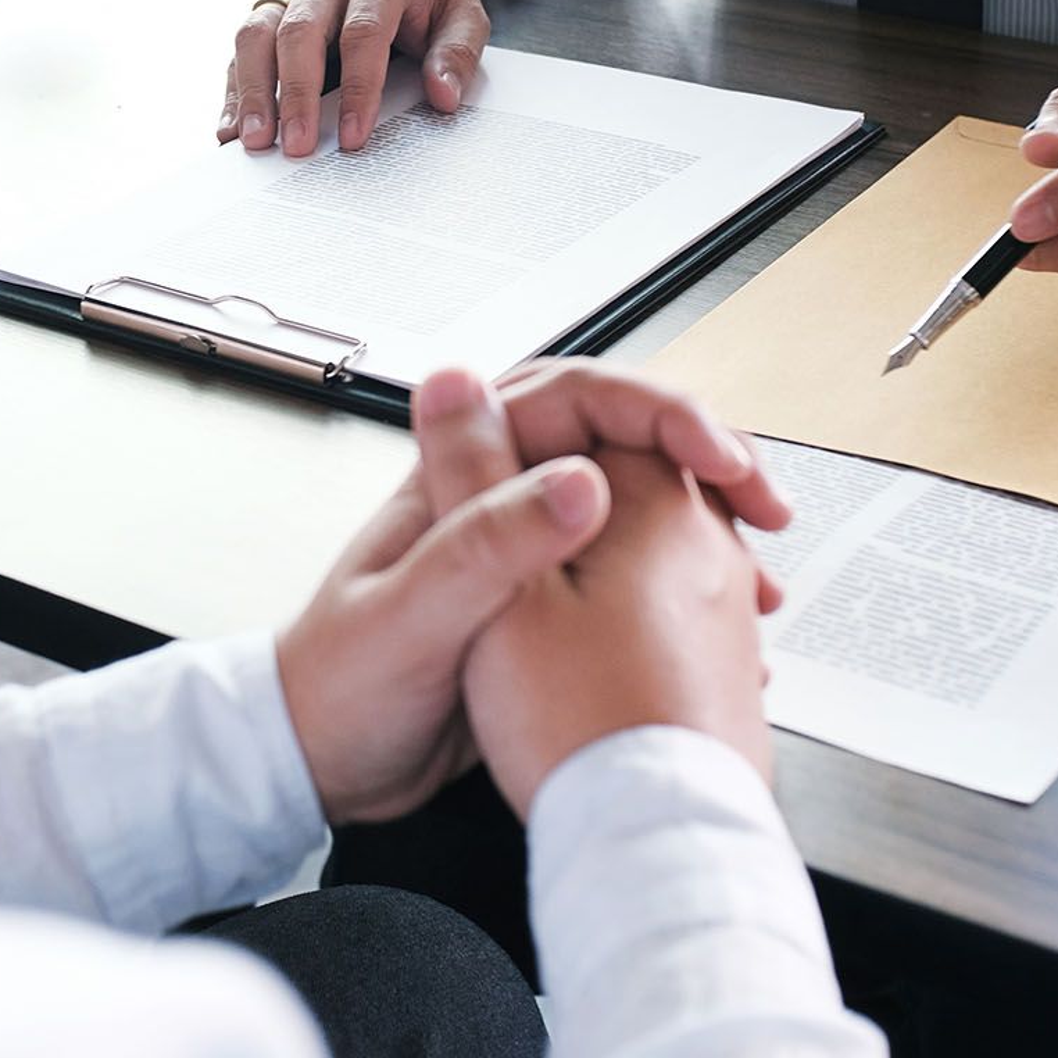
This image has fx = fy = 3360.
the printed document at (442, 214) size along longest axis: 30.5 cm.
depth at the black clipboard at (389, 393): 106.6 cm.
